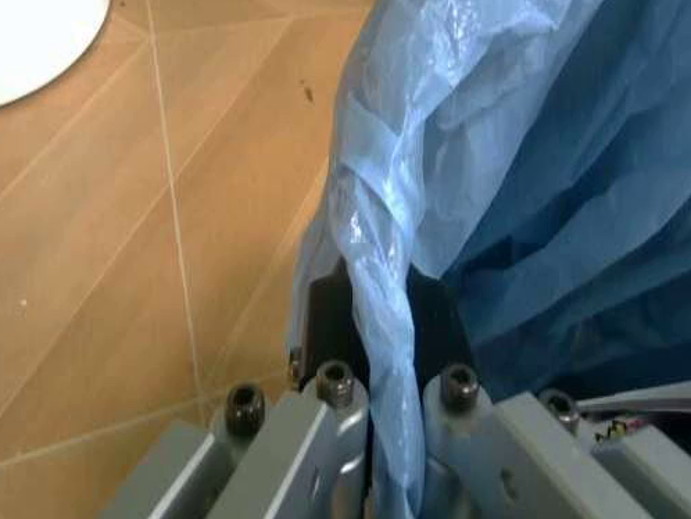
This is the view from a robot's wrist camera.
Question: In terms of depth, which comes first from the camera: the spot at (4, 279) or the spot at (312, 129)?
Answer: The spot at (4, 279)

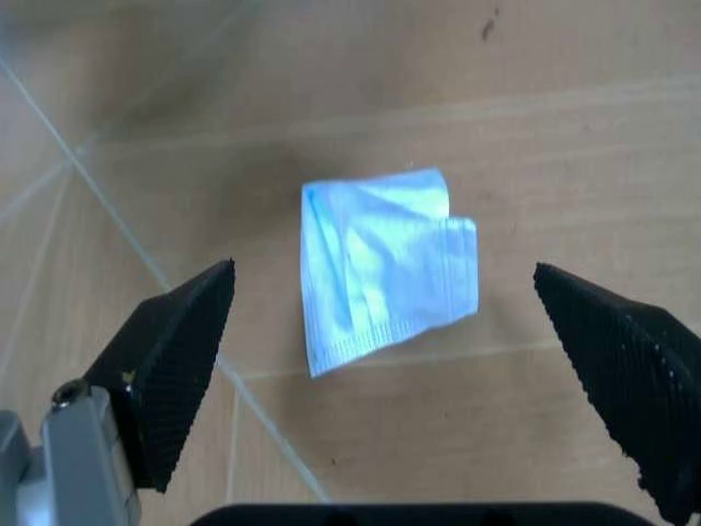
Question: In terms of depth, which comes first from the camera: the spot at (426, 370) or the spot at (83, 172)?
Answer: The spot at (426, 370)

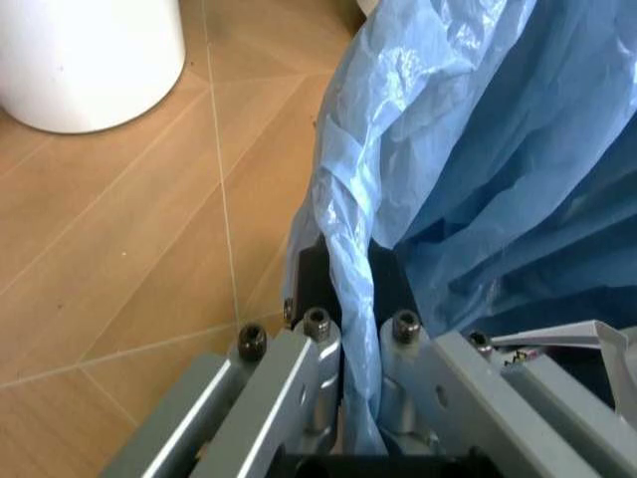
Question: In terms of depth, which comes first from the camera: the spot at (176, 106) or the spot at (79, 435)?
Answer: The spot at (79, 435)

